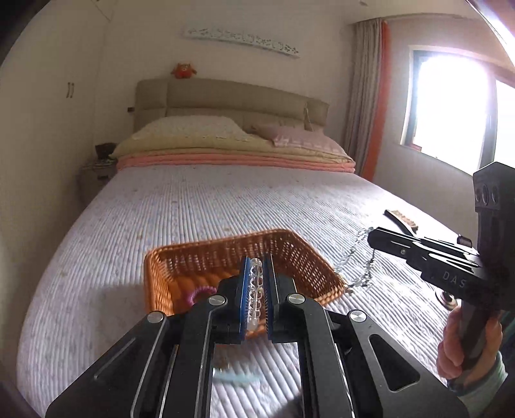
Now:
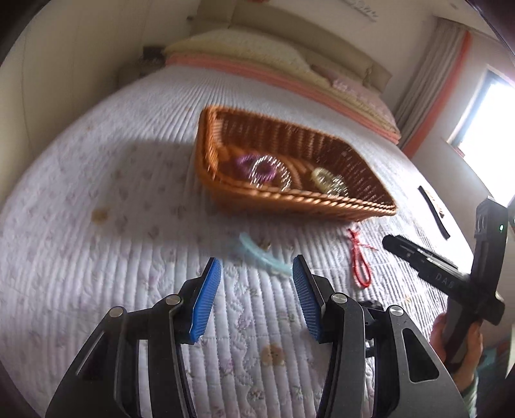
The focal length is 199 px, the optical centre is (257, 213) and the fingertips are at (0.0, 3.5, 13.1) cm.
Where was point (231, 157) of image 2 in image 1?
[182, 293]
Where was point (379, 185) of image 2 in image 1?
[323, 266]
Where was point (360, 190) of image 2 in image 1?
[308, 276]
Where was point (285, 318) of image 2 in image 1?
[252, 414]
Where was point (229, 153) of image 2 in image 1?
[179, 288]
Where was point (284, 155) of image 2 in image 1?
[230, 269]
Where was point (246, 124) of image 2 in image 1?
[187, 255]
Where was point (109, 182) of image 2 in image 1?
[96, 335]
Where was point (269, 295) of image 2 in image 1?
[236, 401]
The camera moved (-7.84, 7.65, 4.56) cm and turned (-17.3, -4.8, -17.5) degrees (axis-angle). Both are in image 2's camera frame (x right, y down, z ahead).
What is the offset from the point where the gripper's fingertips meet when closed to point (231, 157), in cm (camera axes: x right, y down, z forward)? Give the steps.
In image 1: (182, 293)
Lens distortion: too large to triangulate
Depth by eye ~ 27.0 cm
Right of the camera ~ -3.6 cm
Down from the camera ~ -7.8 cm
Offset = (right, down, depth) - fingertips = (-3.6, -7.8, 27.0) - (0.0, 3.5, 13.1) = (-3.6, -11.3, 13.9) cm
Between the fingers? no
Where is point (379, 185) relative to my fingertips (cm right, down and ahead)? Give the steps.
In image 1: (323, 266)
Lens distortion: too large to triangulate
Depth by eye ~ 28.3 cm
Right of the camera ~ 20.2 cm
Down from the camera ~ -4.6 cm
Offset = (right, down, depth) - fingertips = (20.2, -4.6, 28.3) - (0.0, 3.5, 13.1) = (20.2, -8.1, 15.2) cm
Between the fingers? no
